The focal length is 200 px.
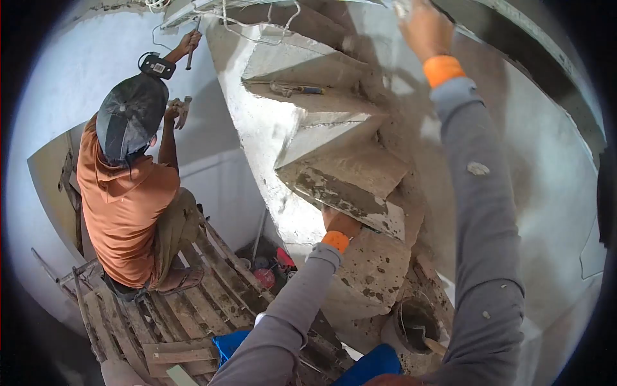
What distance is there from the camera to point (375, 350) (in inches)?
22.15

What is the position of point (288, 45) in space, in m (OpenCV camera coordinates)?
(-0.074, -0.484, 0.490)

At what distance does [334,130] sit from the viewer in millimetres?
624

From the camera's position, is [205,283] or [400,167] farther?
[400,167]

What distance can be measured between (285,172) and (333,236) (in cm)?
24.9

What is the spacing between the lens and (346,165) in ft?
2.51

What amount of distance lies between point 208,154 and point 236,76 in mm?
1238

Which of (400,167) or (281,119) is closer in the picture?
(281,119)

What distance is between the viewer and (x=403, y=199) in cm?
107.8

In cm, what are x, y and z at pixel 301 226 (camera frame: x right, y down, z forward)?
(-2.9, 8.6, 57.8)

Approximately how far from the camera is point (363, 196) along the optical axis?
48.5cm

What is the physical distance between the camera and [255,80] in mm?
527

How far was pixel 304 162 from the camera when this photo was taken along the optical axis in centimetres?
66.0

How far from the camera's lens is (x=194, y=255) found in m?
0.85

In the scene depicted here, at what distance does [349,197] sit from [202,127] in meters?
1.42

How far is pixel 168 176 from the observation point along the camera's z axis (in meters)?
0.45

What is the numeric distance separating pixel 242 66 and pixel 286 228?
52.7 cm

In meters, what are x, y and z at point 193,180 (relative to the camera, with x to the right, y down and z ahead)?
(-1.145, -0.164, 1.669)

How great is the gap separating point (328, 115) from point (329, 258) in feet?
1.22

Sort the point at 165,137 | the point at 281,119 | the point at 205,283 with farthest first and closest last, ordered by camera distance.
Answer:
1. the point at 205,283
2. the point at 165,137
3. the point at 281,119

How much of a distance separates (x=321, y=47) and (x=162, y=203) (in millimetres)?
747

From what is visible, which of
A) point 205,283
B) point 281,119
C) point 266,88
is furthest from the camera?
point 205,283
